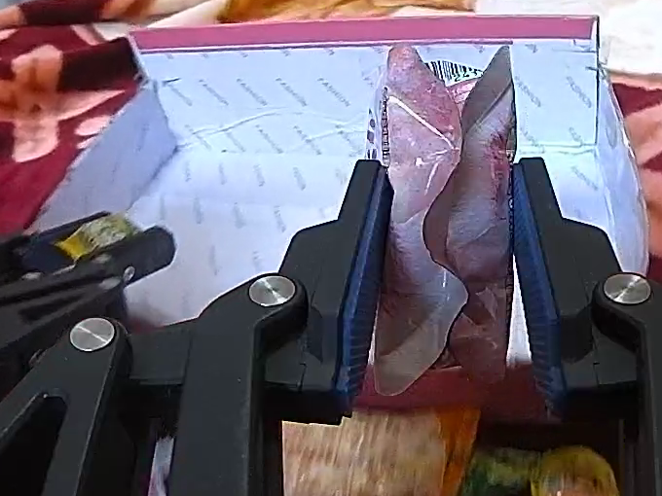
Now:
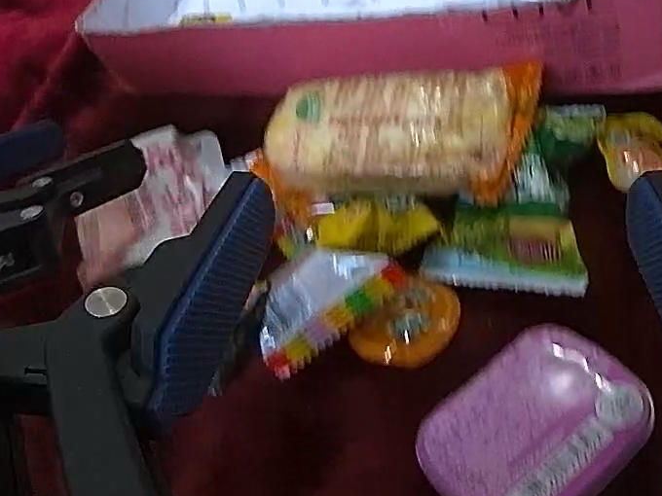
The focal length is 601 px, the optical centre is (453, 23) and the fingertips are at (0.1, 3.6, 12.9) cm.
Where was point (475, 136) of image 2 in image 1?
[408, 482]
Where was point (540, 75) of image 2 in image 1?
[477, 421]
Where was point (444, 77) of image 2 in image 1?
[378, 420]
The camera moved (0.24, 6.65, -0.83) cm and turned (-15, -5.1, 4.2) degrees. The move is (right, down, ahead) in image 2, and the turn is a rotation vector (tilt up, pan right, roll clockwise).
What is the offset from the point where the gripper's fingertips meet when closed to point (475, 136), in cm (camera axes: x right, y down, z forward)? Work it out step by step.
Same point in image 1: (408, 482)
Lens distortion: too large to triangulate
Depth by eye ≈ 19.0 cm
Right of the camera = (x − centre x) × depth ÷ focal length = (475 − 453) × 19.0 ÷ 601 = 0.7 cm
Down from the camera = (y − centre y) × depth ÷ focal length = (136 − 23) × 19.0 ÷ 601 = 3.6 cm
Offset = (right, down, depth) − fingertips = (0.7, 3.6, 19.0) − (0.1, 3.6, 12.9) = (0.6, 0.0, 6.1) cm
Would closing now pinch that exact spot? no
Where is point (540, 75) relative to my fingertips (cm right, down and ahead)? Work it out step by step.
Same point in image 1: (477, 421)
Lens distortion: too large to triangulate
Depth by eye ≈ 21.4 cm
Right of the camera = (x − centre x) × depth ÷ focal length = (540 − 453) × 21.4 ÷ 601 = 3.1 cm
Down from the camera = (y − centre y) × depth ÷ focal length = (75 − 23) × 21.4 ÷ 601 = 1.9 cm
Offset = (right, down, depth) − fingertips = (3.1, 1.9, 21.4) − (0.1, 3.6, 12.9) = (3.0, -1.7, 8.5) cm
Would closing now pinch that exact spot? no
